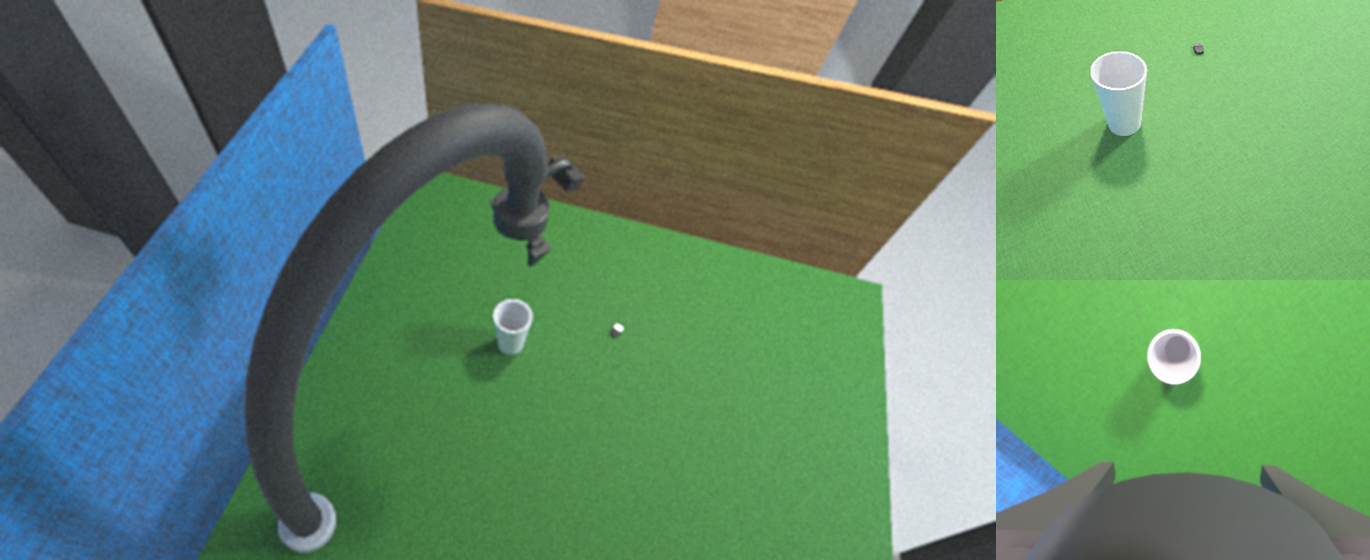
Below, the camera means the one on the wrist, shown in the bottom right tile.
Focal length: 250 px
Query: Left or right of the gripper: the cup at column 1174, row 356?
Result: left
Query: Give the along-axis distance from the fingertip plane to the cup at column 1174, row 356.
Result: 34.7 centimeters
